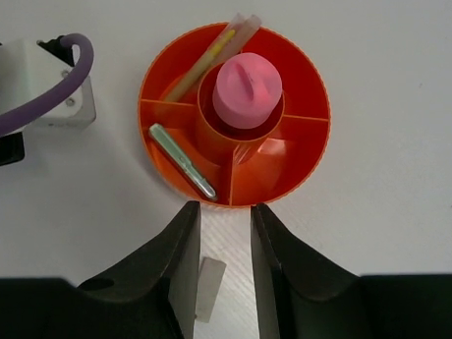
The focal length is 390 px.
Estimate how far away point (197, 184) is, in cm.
30.8
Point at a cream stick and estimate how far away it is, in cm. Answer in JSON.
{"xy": [210, 51], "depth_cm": 31.4}
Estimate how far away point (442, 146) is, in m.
0.413
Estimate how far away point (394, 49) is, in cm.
43.1
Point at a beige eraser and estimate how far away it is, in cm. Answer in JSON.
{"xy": [213, 282], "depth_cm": 35.4}
